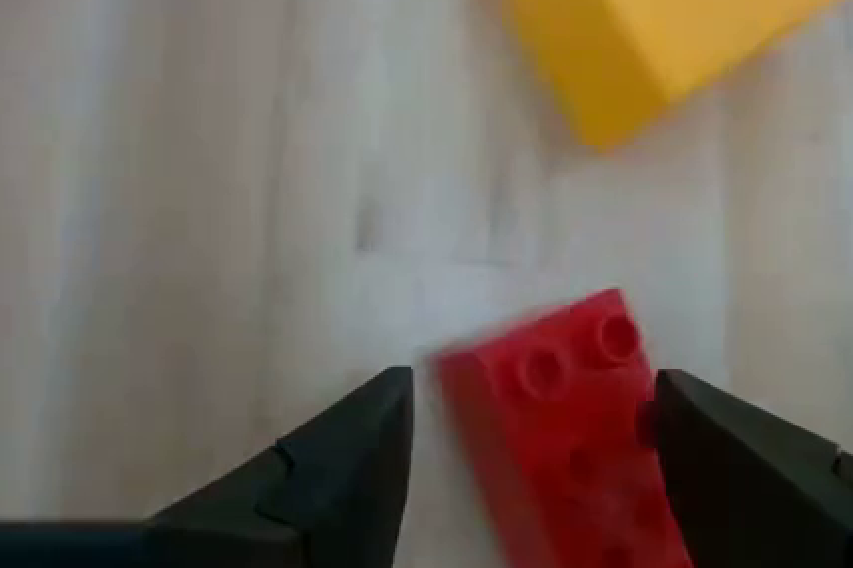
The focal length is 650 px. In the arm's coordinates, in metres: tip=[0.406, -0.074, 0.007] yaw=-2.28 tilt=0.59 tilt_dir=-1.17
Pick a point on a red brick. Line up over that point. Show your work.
Red brick: at (578, 459)
Where the gripper would land: (536, 393)
Error right in the picture: about 0.007 m
Error up in the picture: about -0.011 m
Picture right, in the arm's axes = (cos(yaw), sin(yaw)) = (cos(-2.28), sin(-2.28)) = (-0.651, -0.759)
Picture up, in the arm's axes = (-sin(yaw), cos(yaw)) = (0.759, -0.651)
Move = error right * picture right + error up * picture up = 0.007 * (-0.651, -0.759) + (-0.011) * (0.759, -0.651) = (-0.013, 0.002) m
Target = tip + move = (0.406, -0.074) + (-0.013, 0.002) = (0.393, -0.072) m
Distance to move = sqrt((-0.013)^2 + 0.002^2) = 0.013 m
Already lined up (within 0.02 m)? 0.013 < 0.02, so yes
